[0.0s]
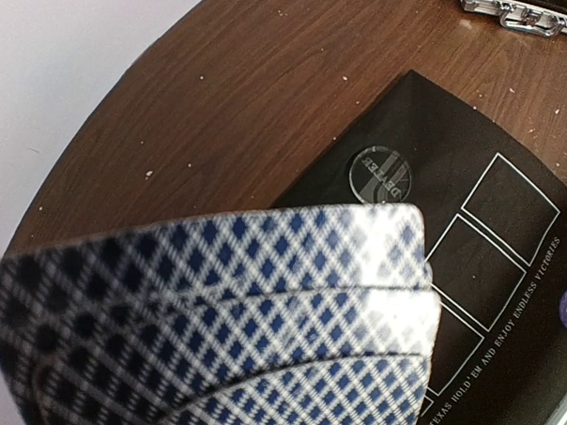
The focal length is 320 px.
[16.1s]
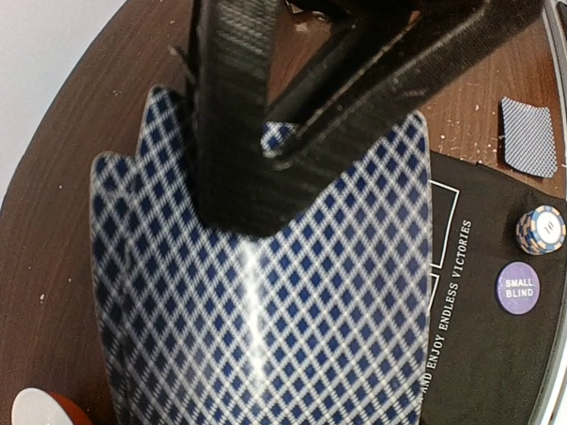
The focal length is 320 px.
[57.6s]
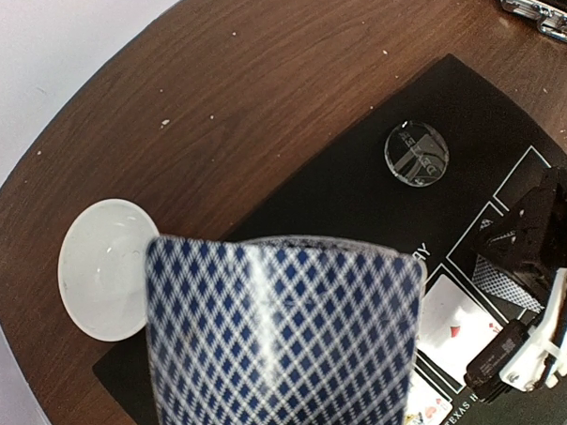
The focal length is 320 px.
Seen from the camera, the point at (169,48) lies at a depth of 34.8 cm.
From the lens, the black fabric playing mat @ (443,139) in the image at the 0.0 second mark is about 28.2 cm away.
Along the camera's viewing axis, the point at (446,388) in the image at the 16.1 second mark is 20.7 cm out.
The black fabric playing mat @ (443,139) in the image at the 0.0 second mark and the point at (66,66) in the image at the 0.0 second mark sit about 48.0 cm from each other.
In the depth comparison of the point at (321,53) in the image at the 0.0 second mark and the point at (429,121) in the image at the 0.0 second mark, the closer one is the point at (429,121) in the image at the 0.0 second mark.
